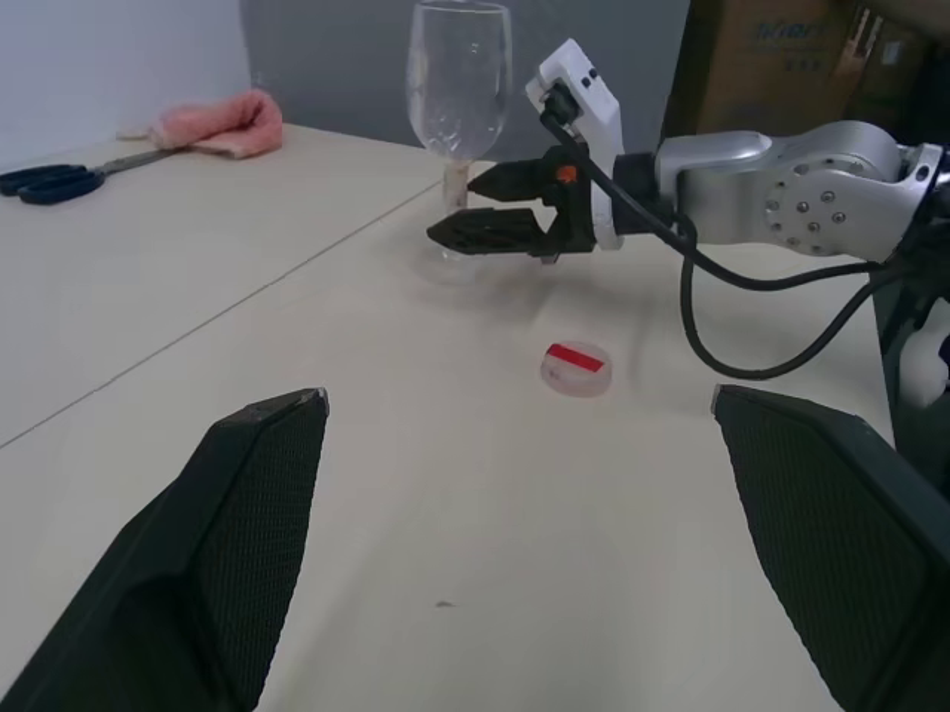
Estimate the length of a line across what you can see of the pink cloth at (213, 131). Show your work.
True span ≈ 13.3 cm
Edge pixels: (157, 144), (281, 116)
Span in the image = √((281 − 157)² + (144 − 116)²) = 127 px
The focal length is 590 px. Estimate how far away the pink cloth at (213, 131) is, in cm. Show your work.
Distance = focal length × true span ÷ span in the image = 590 × 13.3 ÷ 127 = 61.8 cm
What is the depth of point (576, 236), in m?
0.341
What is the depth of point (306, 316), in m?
0.368
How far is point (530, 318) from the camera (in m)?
0.379
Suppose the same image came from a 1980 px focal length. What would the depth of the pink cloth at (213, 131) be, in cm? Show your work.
Distance = focal length × true span ÷ span in the image = 1980 × 13.3 ÷ 127 = 207.4 cm
